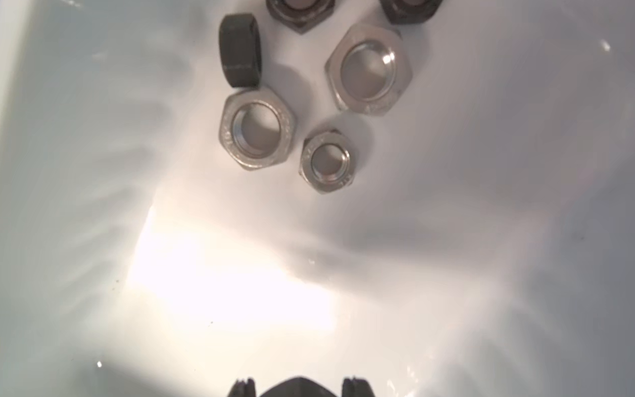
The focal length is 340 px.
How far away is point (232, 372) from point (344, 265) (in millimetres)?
66

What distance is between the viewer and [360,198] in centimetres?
12.7

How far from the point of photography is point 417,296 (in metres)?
0.137

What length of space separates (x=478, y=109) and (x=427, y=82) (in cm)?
2.0

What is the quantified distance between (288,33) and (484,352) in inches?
5.22

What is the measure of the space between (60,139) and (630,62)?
166 mm

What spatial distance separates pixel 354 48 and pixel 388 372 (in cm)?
11.9

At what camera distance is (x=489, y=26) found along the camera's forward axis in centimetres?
11.8

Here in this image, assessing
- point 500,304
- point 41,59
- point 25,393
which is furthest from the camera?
point 500,304

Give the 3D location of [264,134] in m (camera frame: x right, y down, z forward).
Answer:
(-0.018, -0.020, 0.115)

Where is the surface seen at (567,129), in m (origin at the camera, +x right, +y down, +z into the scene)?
(0.083, -0.021, 0.125)

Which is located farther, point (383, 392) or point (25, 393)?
point (383, 392)

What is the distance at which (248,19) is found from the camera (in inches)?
4.01

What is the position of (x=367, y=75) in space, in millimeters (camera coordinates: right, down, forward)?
(15, -37, 116)

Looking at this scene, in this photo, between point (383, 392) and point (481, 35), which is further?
point (383, 392)

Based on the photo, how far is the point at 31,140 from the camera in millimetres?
72

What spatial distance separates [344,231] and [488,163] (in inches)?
2.14

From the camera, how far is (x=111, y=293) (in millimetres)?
129

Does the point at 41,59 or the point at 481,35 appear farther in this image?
the point at 481,35

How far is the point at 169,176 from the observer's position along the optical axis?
0.122m

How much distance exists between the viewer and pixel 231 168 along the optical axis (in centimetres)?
12.2

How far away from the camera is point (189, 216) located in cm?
12.5

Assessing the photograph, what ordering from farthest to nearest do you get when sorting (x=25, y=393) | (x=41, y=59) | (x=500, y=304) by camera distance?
1. (x=500, y=304)
2. (x=25, y=393)
3. (x=41, y=59)
